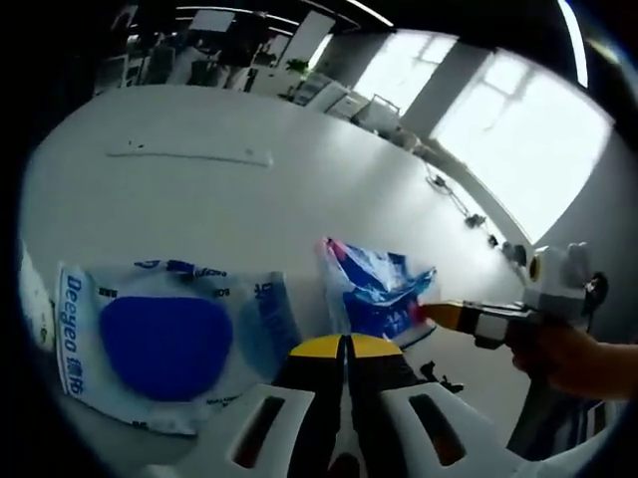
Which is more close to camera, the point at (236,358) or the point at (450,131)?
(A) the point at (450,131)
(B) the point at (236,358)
(B)
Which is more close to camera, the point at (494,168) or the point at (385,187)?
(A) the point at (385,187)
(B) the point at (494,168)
(A)
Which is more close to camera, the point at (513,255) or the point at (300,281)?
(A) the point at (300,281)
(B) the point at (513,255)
(A)
